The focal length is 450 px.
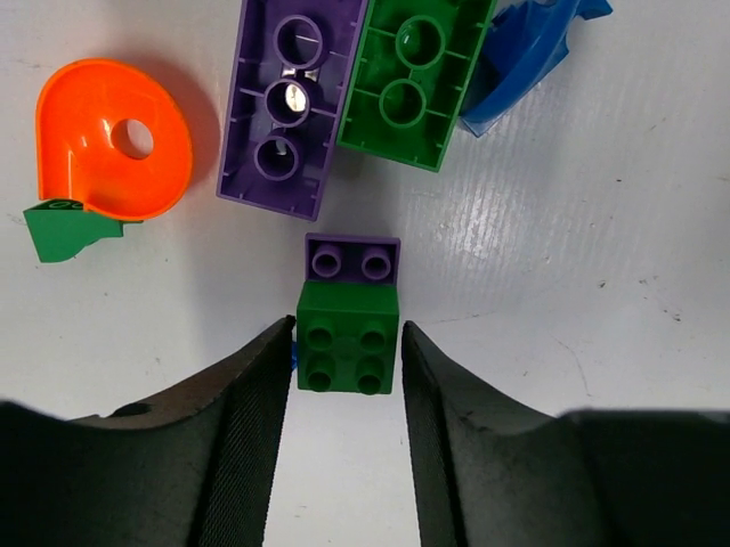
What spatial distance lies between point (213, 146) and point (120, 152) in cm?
2.9

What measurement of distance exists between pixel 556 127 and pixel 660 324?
0.094 m

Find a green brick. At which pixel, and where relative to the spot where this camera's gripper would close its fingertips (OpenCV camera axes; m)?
[416,74], offset (0.021, -0.074, -0.024)

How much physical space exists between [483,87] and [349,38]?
4.0cm

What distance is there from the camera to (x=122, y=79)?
5.10 inches

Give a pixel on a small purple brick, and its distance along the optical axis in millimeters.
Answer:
(353,259), 148 millimeters

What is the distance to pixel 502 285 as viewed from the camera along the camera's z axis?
0.564 feet

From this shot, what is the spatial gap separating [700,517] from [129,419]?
0.071 m

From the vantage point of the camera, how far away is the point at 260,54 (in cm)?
12.5

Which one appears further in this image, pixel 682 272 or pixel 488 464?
pixel 682 272

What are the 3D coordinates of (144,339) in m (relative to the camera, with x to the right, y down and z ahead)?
(-0.092, 0.026, 0.186)

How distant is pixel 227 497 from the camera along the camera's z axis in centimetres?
8.2

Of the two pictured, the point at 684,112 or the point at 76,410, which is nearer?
the point at 684,112

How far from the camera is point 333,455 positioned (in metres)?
0.212

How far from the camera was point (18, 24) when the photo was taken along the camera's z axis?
5.39 inches

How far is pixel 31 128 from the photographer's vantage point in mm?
150

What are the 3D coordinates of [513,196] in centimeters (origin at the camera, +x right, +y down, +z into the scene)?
(5.3, -2.8, 15.7)

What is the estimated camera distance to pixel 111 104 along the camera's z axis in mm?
135

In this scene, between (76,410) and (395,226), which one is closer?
(395,226)
